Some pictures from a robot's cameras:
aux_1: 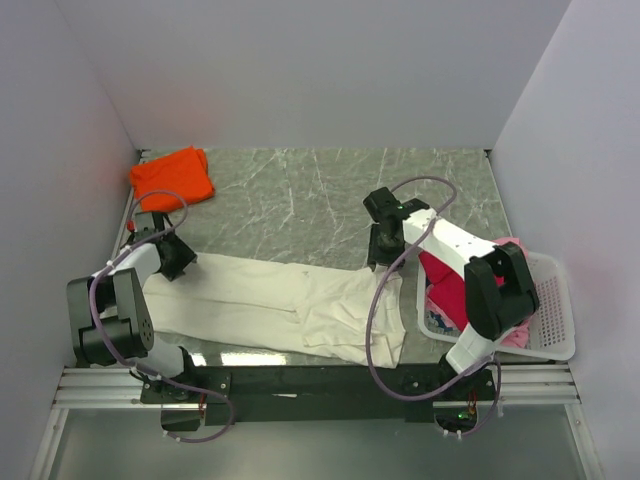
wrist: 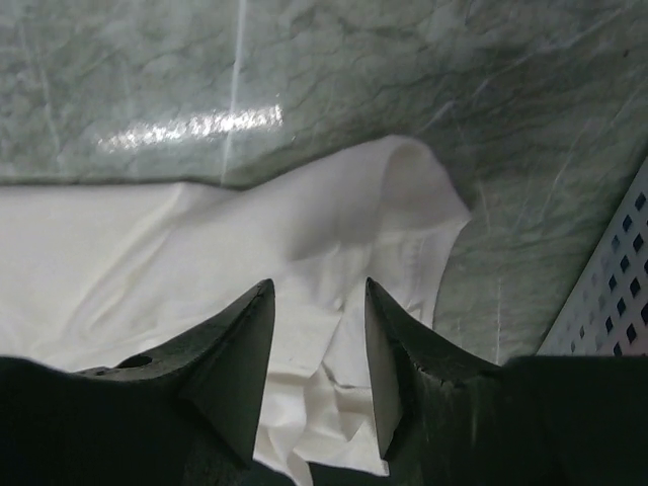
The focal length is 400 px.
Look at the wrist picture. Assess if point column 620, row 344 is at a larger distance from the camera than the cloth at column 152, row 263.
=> Nope
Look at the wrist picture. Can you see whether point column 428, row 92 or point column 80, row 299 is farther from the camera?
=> Point column 80, row 299
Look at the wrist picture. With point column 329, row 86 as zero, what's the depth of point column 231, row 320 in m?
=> -0.052 m
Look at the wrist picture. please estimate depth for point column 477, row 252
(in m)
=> 0.200 m
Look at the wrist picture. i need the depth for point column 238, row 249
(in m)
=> 0.199 m
